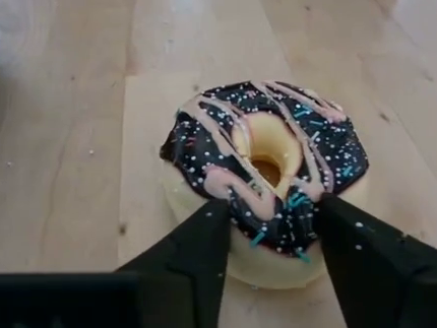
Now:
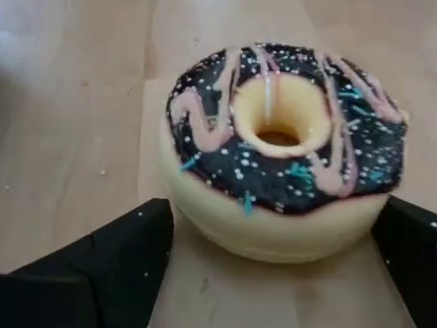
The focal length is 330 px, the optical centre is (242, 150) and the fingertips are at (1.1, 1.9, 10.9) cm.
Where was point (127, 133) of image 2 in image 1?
[111, 122]
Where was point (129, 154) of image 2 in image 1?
[113, 140]
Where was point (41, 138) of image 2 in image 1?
[34, 125]
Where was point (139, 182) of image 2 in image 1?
[122, 164]
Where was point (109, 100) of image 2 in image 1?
[94, 93]
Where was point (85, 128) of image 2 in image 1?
[74, 117]
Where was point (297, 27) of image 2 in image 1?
[259, 34]
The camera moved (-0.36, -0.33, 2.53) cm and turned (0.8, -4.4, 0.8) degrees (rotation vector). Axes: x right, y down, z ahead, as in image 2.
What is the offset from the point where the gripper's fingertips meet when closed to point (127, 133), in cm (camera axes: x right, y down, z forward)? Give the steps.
In image 1: (111, 122)
Lens distortion: small
Corrected for the turn = (111, 122) rotated by (-0.8, 4.4, -0.8) degrees = (139, 129)
Shift in x = 139 - 127 = 12 px
Pixels from centre = 139 - 242 = -103 px
Depth = (focal length * move right - pixels from centre * move ahead) / shift = (330 * (-0.36) - (-103) * 2.53) / 12 = (-118.8 - (-260.59)) / 12 = 141.79 / 12 = 11.8 cm
Right of the camera = (x - centre x) * depth / focal length = (127 - 242) * 11.8 / 330 = -4.1 cm
Down from the camera = (y - centre y) * depth / focal length = (133 - 150) * 11.8 / 330 = -0.6 cm
Offset = (right, down, depth) - fingertips = (-4.1, -0.6, 11.8) - (1.1, 1.9, 10.9) = (-5.2, -2.5, 0.9) cm
Would closing now pinch that exact spot? no
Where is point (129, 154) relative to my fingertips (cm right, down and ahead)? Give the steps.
In image 1: (113, 140)
Lens distortion: small
Corrected for the turn = (113, 140) rotated by (-0.8, 4.4, -0.8) degrees = (141, 146)
Shift in x = 141 - 129 = 12 px
Pixels from centre = 141 - 242 = -101 px
Depth = (focal length * move right - pixels from centre * move ahead) / shift = (330 * (-0.36) - (-101) * 2.53) / 12 = (-118.8 - (-255.53)) / 12 = 136.73 / 12 = 11.4 cm
Right of the camera = (x - centre x) * depth / focal length = (129 - 242) * 11.4 / 330 = -3.9 cm
Down from the camera = (y - centre y) * depth / focal length = (154 - 150) * 11.4 / 330 = 0.1 cm
Offset = (right, down, depth) - fingertips = (-3.9, 0.1, 11.4) - (1.1, 1.9, 10.9) = (-5.0, -1.8, 0.5) cm
Would closing now pinch that exact spot? maybe
